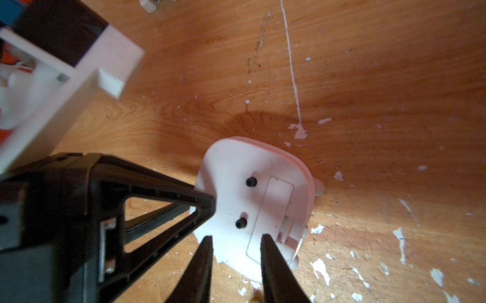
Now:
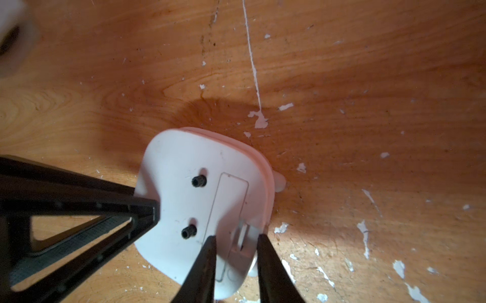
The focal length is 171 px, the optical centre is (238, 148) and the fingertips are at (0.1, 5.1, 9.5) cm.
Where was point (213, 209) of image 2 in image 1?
[262, 206]
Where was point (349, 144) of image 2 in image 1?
[386, 157]
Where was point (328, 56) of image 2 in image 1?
[366, 76]
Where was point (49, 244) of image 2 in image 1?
[134, 224]
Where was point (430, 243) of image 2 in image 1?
[471, 254]
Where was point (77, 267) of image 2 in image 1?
[162, 241]
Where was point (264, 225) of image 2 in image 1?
[305, 224]
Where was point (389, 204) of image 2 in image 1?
[427, 214]
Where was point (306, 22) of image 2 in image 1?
[345, 47]
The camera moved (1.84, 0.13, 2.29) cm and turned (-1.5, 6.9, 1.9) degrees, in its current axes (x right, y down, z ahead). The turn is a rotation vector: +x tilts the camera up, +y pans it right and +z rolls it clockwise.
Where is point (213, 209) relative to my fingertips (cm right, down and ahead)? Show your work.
Same point in image 1: (262, 206)
Lens distortion: small
With the camera's turn undone = (262, 206) rotated by (1.5, -6.9, -1.9) degrees = (243, 200)
Shift in x = 243 - 213 = 30 px
Pixels from centre = 243 - 238 = 5 px
Depth = (focal length × move right - pixels from centre × move ahead) / shift = (171 × 1.84 - 5 × 2.29) / 30 = (314.64 - 11.45) / 30 = 303.19 / 30 = 10.1 cm
Right of the camera ≈ -1.5 cm
Down from the camera ≈ 3.4 cm
From the fingertips = (right, down, depth) - fingertips = (-1.5, 3.4, 10.1) - (0.1, 5.1, 9.5) = (-1.6, -1.7, 0.6) cm
Is that point where the fingertips would close? maybe
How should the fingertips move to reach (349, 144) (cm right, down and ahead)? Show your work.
Same point in image 1: (386, 157)
Lens distortion: small
With the camera's turn undone = (386, 157) rotated by (1.5, -6.9, -1.9) degrees = (353, 148)
Shift in x = 353 - 349 = 4 px, too small to triangulate
Depth ≈ 11.5 cm
Right of the camera ≈ 7.6 cm
Down from the camera ≈ -0.2 cm
From the fingertips = (right, down, depth) - fingertips = (7.6, -0.2, 11.5) - (0.1, 5.1, 9.5) = (7.5, -5.3, 2.0) cm
Is that point where the fingertips would close? no
